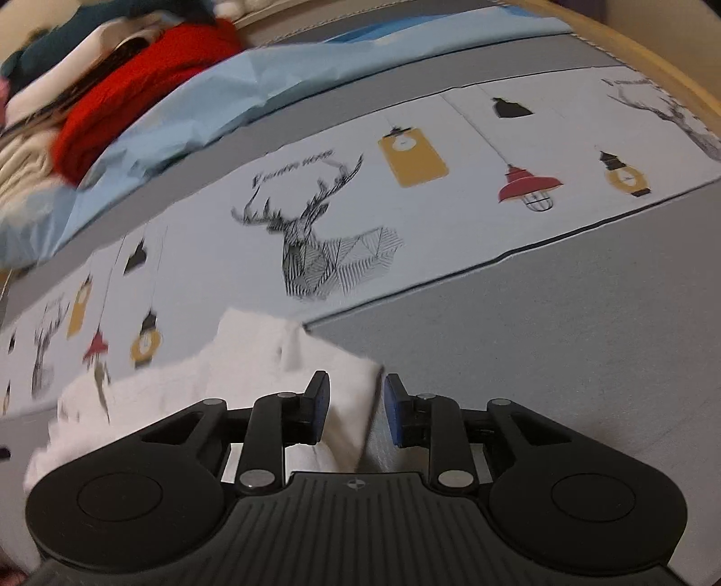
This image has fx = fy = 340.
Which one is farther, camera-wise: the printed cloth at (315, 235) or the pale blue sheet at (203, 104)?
the pale blue sheet
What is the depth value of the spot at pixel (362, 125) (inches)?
17 inches
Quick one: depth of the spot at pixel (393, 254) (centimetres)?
31 centimetres
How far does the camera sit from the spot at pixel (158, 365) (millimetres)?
338 millimetres
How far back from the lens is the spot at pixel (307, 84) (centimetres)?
51 centimetres
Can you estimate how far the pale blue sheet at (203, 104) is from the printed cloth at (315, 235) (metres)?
0.45 metres
